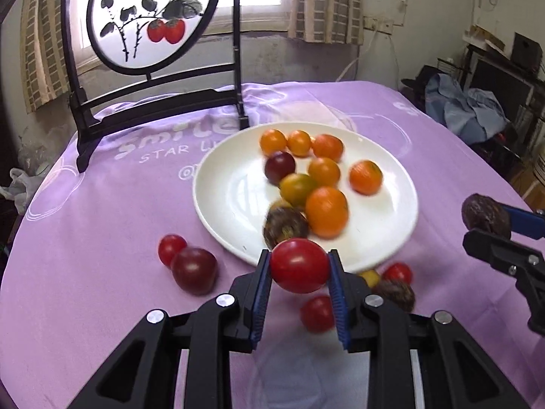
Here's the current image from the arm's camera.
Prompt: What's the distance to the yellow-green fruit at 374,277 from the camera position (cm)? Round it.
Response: 18 cm

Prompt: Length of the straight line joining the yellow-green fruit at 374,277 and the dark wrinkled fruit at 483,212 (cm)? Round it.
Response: 11 cm

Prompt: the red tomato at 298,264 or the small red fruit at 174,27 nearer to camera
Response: the red tomato

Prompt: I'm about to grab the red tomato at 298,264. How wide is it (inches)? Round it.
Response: 1 in

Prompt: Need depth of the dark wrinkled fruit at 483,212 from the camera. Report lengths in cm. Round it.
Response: 11 cm

